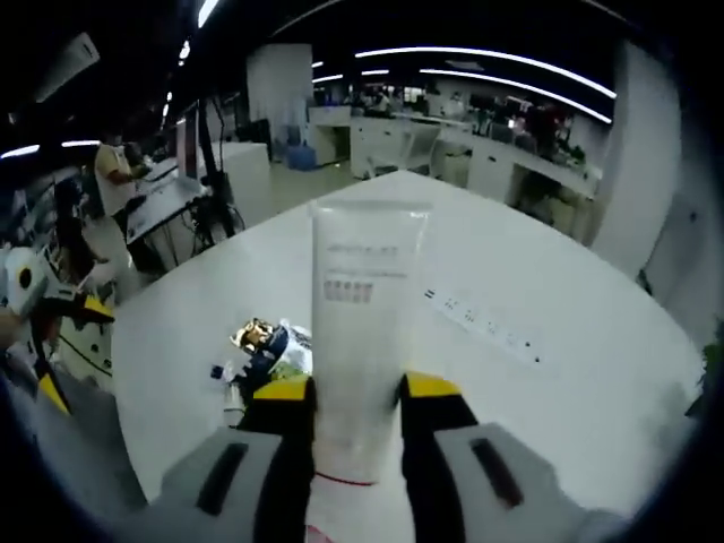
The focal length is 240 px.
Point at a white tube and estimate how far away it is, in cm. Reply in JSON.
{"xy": [364, 327], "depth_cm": 10.0}
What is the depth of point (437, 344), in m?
0.328
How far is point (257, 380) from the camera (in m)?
0.280
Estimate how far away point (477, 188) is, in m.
1.885
